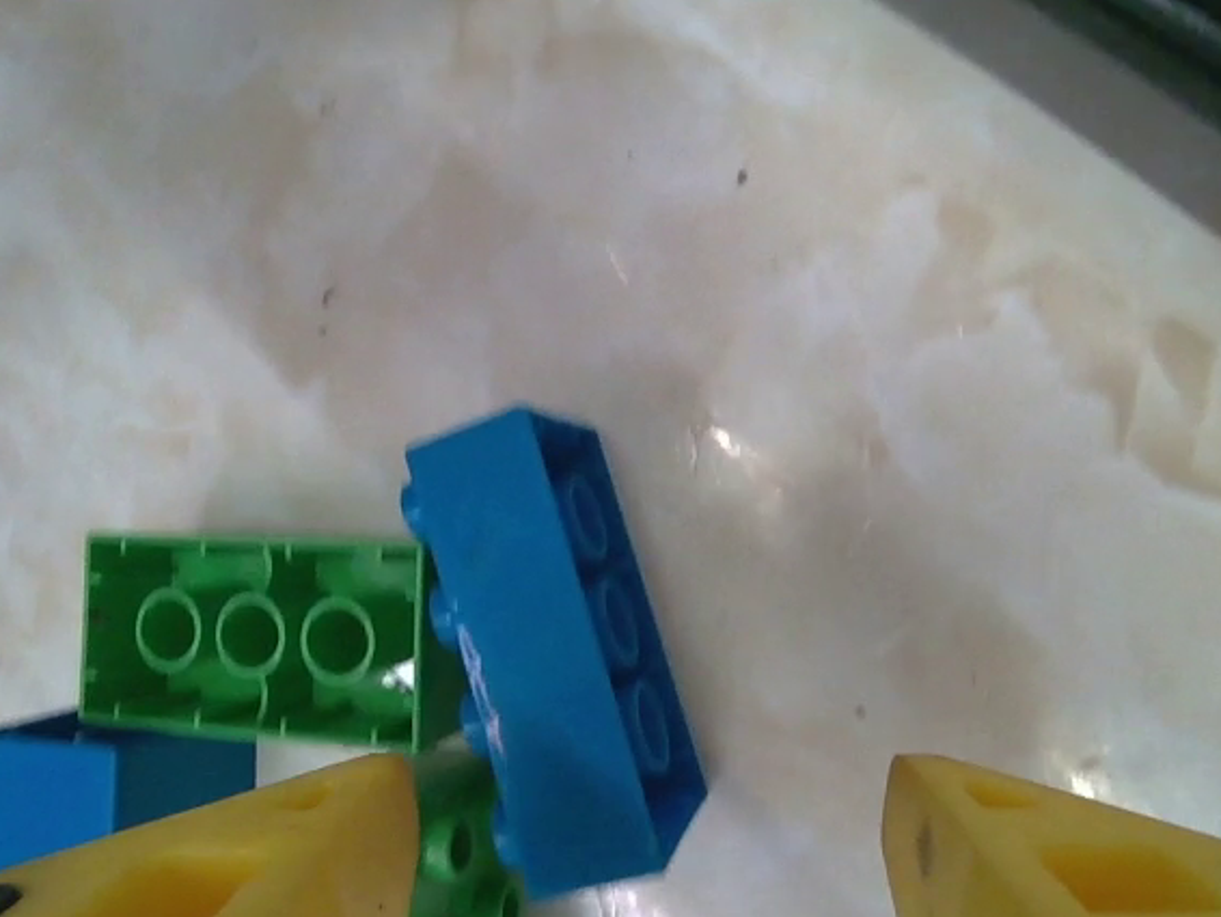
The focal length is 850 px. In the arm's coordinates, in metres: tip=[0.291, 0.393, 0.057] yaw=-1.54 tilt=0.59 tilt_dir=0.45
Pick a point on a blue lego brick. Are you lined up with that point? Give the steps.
Blue lego brick: at (574, 715)
Going straight down, the gripper lands at: (723, 718)
Offset right in the image ≈ -0.014 m
Offset up in the image ≈ 0.005 m
Image right, in the arm's axes = (cos(yaw), sin(yaw)) = (cos(-1.54), sin(-1.54)) = (0.031, -1.000)
Image up, in the arm's axes = (-sin(yaw), cos(yaw)) = (1.000, 0.031)
Move = offset right × image right + offset up × image up = -0.014 × (0.031, -1.000) + 0.005 × (1.000, 0.031) = (0.005, 0.014) m
New position = tip + move = (0.291, 0.393) + (0.005, 0.014) = (0.296, 0.407) m
Distance to move = √(0.005² + 0.014²) = 0.015 m
Lined up (within 0.02 m)? 0.015 < 0.02, so yes
